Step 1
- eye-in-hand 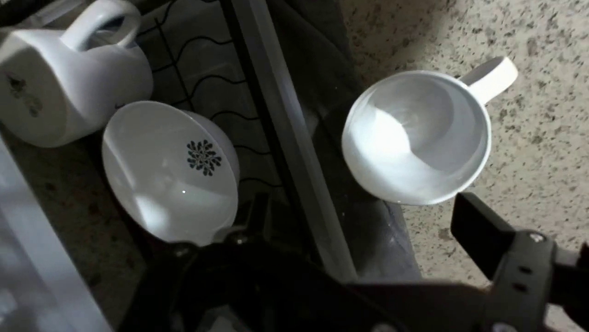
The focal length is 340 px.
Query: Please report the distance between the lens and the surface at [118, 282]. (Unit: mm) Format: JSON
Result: {"answer_mm": 411}
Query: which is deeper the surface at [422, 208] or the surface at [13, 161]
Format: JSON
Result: {"answer": "surface at [422, 208]"}
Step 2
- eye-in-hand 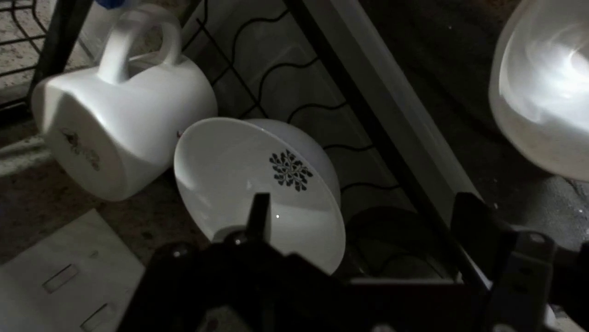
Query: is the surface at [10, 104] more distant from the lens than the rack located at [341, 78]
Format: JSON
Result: {"answer": true}
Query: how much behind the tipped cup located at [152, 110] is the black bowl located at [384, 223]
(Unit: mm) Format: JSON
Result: {"answer_mm": 41}
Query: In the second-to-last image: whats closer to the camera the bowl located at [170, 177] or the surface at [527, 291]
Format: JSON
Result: {"answer": "surface at [527, 291]"}
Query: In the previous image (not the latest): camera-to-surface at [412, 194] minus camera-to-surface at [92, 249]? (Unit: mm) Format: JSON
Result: {"answer_mm": -116}
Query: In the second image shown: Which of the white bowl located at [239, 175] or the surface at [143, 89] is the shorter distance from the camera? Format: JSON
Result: {"answer": "surface at [143, 89]"}
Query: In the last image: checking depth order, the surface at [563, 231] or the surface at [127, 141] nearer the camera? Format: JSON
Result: {"answer": "surface at [127, 141]"}
